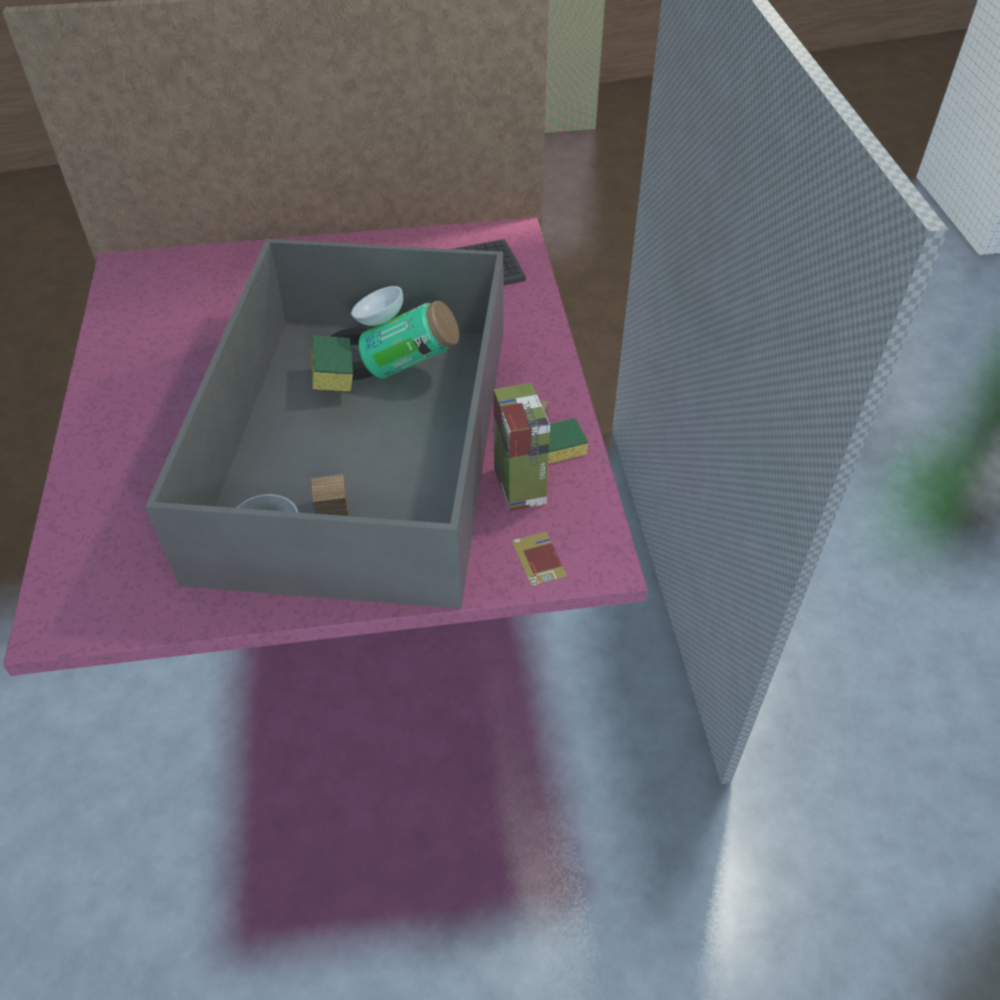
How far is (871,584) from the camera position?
2.175m

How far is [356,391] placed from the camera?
1.628m

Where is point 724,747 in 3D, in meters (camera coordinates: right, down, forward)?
(0.420, 0.462, 1.816)

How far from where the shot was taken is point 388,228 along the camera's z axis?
76.78 inches

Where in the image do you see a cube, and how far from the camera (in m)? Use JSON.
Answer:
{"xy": [330, 495], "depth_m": 1.411}

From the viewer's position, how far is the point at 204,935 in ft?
5.517

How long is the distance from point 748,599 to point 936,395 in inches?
52.08

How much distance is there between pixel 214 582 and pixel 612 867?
910mm

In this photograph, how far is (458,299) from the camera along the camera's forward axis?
1676mm

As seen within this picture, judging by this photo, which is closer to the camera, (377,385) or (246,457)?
(246,457)

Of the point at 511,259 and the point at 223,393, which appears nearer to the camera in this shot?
the point at 223,393

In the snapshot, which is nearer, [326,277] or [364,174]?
[326,277]

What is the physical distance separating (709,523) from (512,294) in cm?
55.6

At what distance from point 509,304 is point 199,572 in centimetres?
77.6

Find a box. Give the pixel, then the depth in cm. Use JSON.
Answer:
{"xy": [521, 446], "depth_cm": 135.6}

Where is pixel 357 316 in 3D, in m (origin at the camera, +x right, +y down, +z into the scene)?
(-0.234, -0.302, 1.599)

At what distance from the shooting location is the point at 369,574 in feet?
4.260

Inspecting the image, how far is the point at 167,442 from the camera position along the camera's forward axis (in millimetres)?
1554

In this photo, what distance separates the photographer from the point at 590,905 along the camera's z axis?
1713 mm
